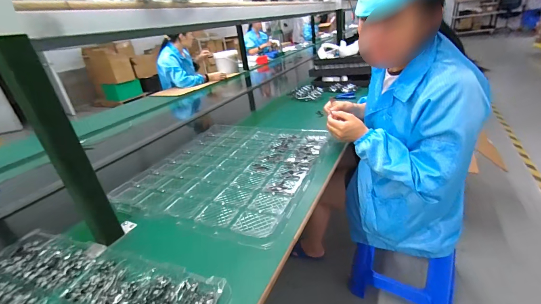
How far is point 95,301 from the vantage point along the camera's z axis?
0.413m

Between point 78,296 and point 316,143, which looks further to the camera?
point 316,143

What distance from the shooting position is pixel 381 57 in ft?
2.064

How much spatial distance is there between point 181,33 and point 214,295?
6.692 feet

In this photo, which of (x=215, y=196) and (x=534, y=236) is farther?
(x=534, y=236)

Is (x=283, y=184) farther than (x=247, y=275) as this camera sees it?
Yes

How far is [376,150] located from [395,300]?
77.6 centimetres

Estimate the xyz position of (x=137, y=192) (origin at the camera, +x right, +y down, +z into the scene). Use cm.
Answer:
(-35.2, 10.7, 69.4)

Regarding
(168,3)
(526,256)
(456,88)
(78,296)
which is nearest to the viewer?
(78,296)

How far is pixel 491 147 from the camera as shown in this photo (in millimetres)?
1458

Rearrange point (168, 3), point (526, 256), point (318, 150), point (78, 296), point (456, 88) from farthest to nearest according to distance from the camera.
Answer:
point (526, 256), point (318, 150), point (168, 3), point (456, 88), point (78, 296)

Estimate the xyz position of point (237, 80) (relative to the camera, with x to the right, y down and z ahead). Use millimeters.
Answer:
(-290, -629, 2320)

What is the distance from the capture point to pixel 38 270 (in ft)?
1.612

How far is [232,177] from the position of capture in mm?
709

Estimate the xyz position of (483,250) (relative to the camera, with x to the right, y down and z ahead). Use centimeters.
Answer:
(102.6, 47.8, 126.9)

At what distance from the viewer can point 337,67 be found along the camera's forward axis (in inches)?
56.36

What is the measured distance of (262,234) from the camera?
0.505 m

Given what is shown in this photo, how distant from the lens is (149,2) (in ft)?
1.984

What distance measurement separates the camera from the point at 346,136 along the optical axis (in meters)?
0.727

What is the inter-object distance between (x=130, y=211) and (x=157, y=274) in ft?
0.796

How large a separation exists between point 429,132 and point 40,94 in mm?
750

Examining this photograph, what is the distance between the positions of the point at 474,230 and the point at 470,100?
1122 millimetres

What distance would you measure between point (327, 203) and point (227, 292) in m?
0.824
